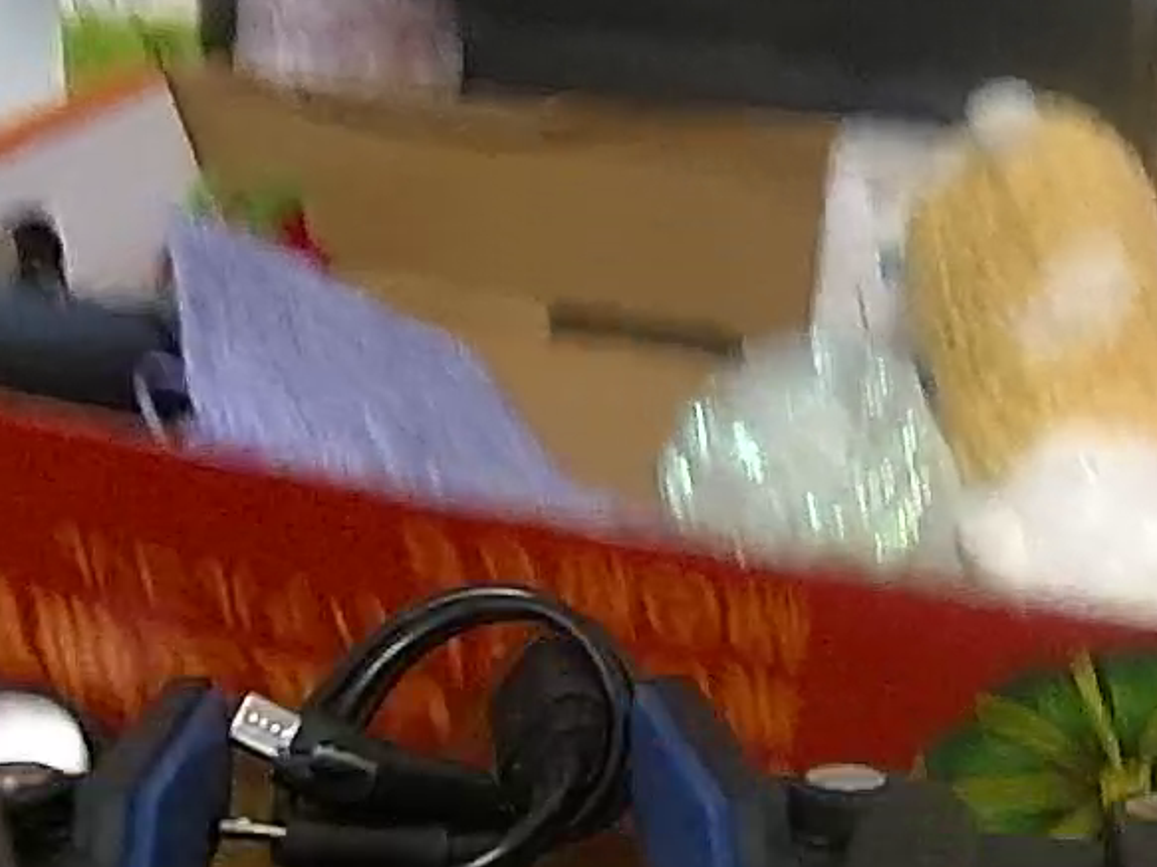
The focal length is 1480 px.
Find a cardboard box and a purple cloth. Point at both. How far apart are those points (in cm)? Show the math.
Cardboard box: at (610, 248), depth ~ 43.7 cm
Purple cloth: at (257, 320), depth ~ 35.1 cm
Difference across the image ~ 9.7 cm
Depth difference = 43.7 - 35.1 = 8.6 cm
Total distance = sqrt(difference across the image**2 + depth difference**2) = sqrt(9.7**2 + 8.6**2) = 13.0 cm
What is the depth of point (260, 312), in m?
0.357
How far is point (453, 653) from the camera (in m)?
0.222
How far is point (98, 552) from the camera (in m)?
0.241
